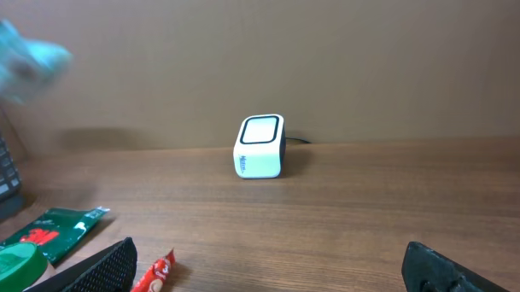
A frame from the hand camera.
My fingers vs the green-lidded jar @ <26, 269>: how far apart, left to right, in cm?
left by 24.6 centimeters
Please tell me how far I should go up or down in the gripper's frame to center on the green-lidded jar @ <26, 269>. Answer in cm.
down by 15.1 centimeters
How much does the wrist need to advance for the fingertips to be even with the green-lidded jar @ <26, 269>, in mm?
130 millimeters
